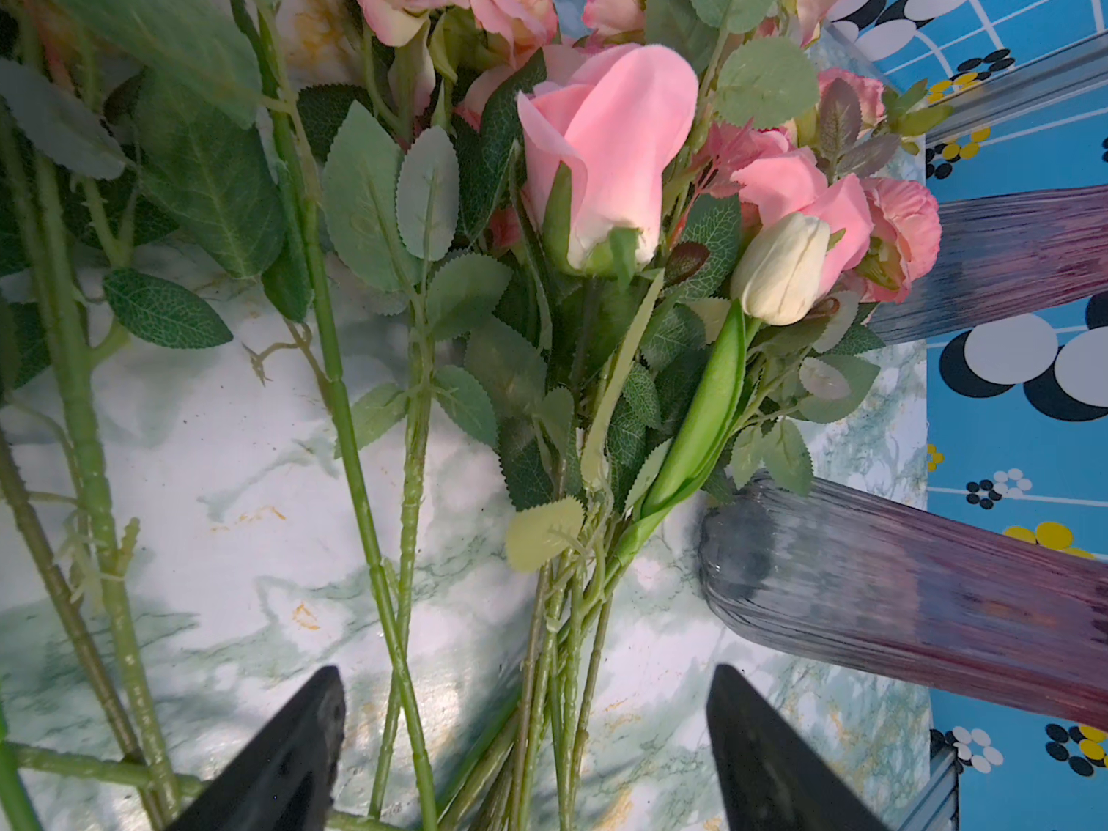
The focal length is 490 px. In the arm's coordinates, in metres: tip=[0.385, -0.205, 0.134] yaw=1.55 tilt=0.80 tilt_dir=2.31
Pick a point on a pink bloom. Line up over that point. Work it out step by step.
Pink bloom: pixel (607, 123)
Going straight down, the gripper lands at: (334, 564)
Gap right in the picture ≈ 0.051 m
Gap up in the picture ≈ 0.135 m
Picture right, in the arm's axes = (cos(yaw), sin(yaw)) = (cos(1.55), sin(1.55)) = (0.021, 1.000)
Picture up, in the arm's axes = (-sin(yaw), cos(yaw)) = (-1.000, 0.021)
Move = gap right × picture right + gap up × picture up = 0.051 × (0.021, 1.000) + 0.135 × (-1.000, 0.021) = (-0.134, 0.054) m
Target = tip + move = (0.385, -0.205) + (-0.134, 0.054) = (0.251, -0.151) m
Distance to move = √((-0.134)² + 0.054²) = 0.144 m
Lined up already (within 0.02 m)? 0.144 ≥ 0.02, so no
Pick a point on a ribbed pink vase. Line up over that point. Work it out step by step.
Ribbed pink vase: pixel (1032, 251)
Going straight down, the gripper lands at: (334, 564)
Gap right in the picture ≈ 0.413 m
Gap up in the picture ≈ 0.161 m
Picture right, in the arm's axes = (cos(yaw), sin(yaw)) = (cos(1.55), sin(1.55)) = (0.021, 1.000)
Picture up, in the arm's axes = (-sin(yaw), cos(yaw)) = (-1.000, 0.021)
Move = gap right × picture right + gap up × picture up = 0.413 × (0.021, 1.000) + 0.161 × (-1.000, 0.021) = (-0.152, 0.416) m
Target = tip + move = (0.385, -0.205) + (-0.152, 0.416) = (0.233, 0.211) m
Distance to move = √((-0.152)² + 0.416²) = 0.443 m
Lined up already (within 0.02 m)? 0.443 ≥ 0.02, so no
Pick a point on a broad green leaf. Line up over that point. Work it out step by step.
Broad green leaf: pixel (158, 309)
Going straight down, the gripper lands at: (334, 564)
Gap right in the picture ≈ -0.058 m
Gap up in the picture ≈ 0.081 m
Picture right, in the arm's axes = (cos(yaw), sin(yaw)) = (cos(1.55), sin(1.55)) = (0.021, 1.000)
Picture up, in the arm's axes = (-sin(yaw), cos(yaw)) = (-1.000, 0.021)
Move = gap right × picture right + gap up × picture up = -0.058 × (0.021, 1.000) + 0.081 × (-1.000, 0.021) = (-0.082, -0.056) m
Target = tip + move = (0.385, -0.205) + (-0.082, -0.056) = (0.303, -0.261) m
Distance to move = √((-0.082)² + (-0.056)²) = 0.099 m
Lined up already (within 0.02 m)? 0.099 ≥ 0.02, so no
